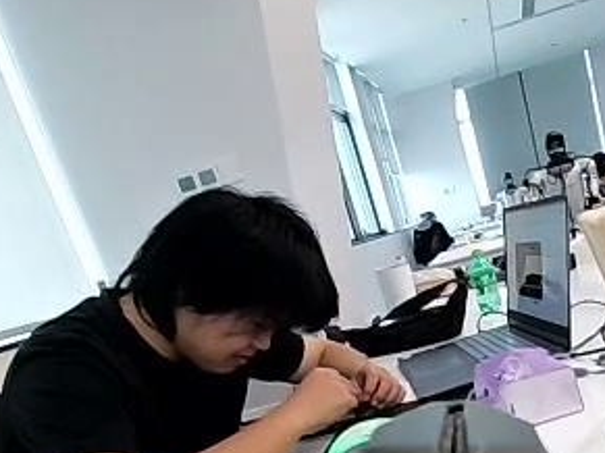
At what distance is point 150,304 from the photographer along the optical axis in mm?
916

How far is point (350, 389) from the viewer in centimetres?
82.5

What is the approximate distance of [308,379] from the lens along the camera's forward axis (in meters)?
0.83

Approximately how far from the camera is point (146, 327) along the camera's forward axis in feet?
3.04

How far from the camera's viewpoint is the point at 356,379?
0.92m

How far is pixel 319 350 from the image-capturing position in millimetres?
1102

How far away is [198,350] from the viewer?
0.90 meters

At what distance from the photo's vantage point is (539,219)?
3.254 feet

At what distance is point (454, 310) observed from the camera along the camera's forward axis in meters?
1.26

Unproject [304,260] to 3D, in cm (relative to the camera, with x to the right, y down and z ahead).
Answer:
(0.2, 4.7, 89.2)

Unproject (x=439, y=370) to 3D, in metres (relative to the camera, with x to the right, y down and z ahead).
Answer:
(0.218, 0.230, 0.999)

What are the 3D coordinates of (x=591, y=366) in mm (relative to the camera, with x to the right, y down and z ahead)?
(385, 179, 781)
